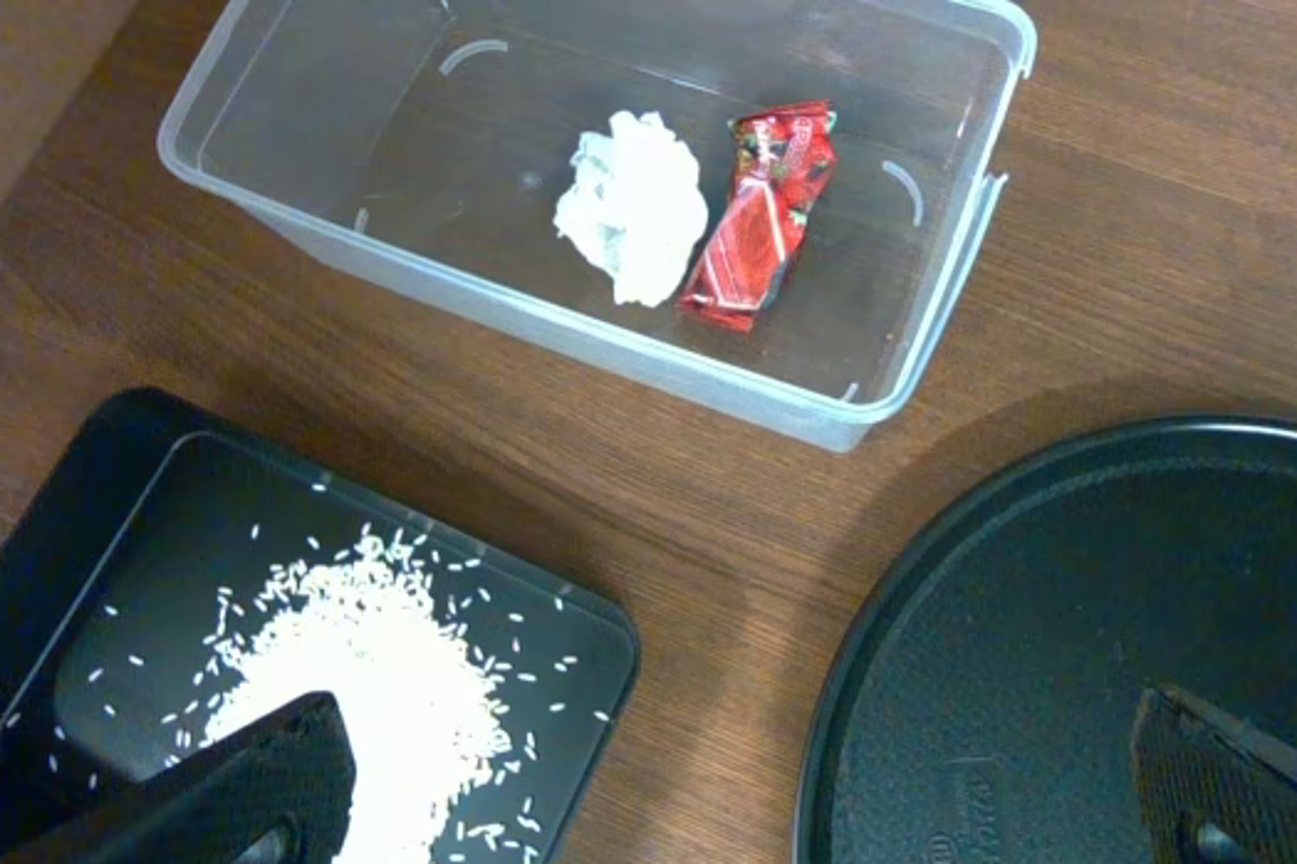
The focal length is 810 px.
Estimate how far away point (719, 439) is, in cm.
38.0
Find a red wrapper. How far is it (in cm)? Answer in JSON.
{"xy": [785, 159], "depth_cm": 38.1}
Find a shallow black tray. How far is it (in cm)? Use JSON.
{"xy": [1248, 560], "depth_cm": 35.2}
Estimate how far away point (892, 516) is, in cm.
36.7
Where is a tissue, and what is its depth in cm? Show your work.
Position in the image: (632, 206)
Opposite edges: (581, 253), (694, 157)
Size in pixels = √((694 - 581)² + (253 - 157)²) = 148 px
Real size ≈ 6.9 cm
Depth = focal length · real size / size in pixels = 810 · 6.9 / 148 = 37.8 cm
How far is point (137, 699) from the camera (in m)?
0.355
